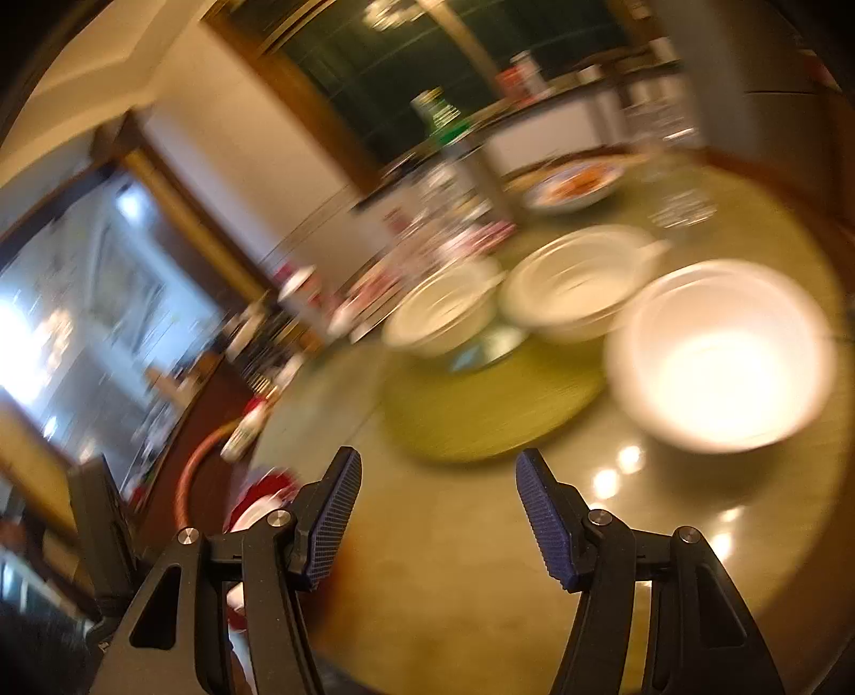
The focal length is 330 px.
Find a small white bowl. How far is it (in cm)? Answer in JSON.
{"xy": [441, 307], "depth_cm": 46.1}
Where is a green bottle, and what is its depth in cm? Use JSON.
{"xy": [443, 119], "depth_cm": 60.6}
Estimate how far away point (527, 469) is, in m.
0.105
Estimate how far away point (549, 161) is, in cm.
72.5
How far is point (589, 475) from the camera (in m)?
0.230
